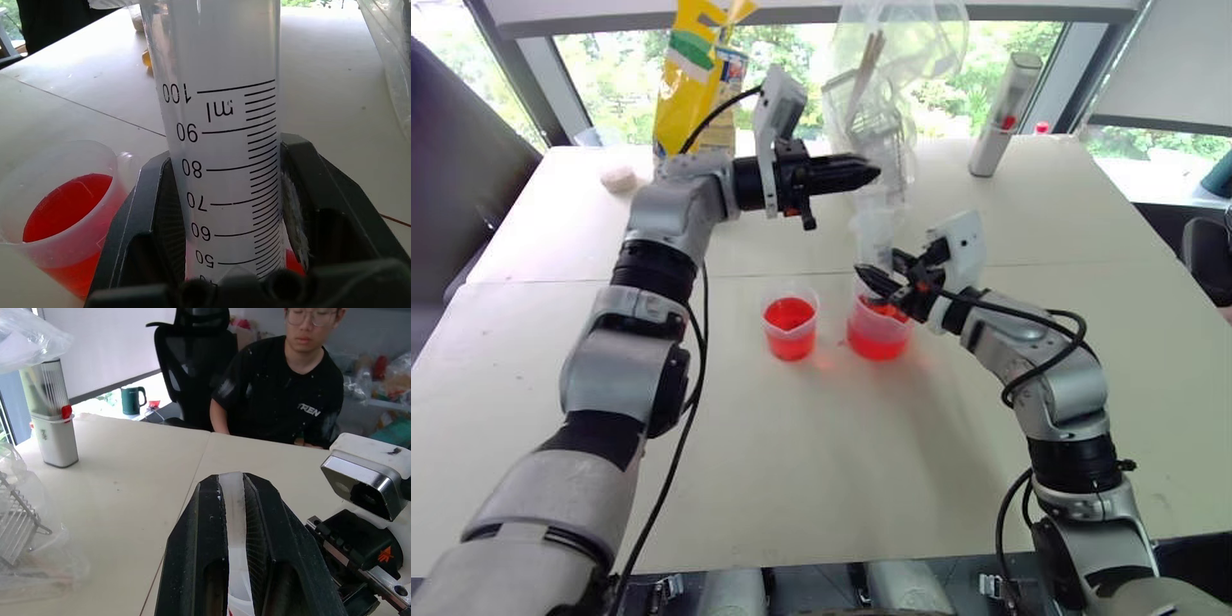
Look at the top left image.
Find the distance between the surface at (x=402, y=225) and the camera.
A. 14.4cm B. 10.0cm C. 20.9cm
C

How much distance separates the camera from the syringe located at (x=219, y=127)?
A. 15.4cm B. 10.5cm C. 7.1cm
C

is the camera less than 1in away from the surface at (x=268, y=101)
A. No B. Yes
A

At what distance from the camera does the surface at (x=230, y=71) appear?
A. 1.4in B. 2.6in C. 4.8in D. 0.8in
B

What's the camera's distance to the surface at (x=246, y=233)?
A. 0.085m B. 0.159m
A

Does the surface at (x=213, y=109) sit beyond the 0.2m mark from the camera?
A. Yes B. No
B

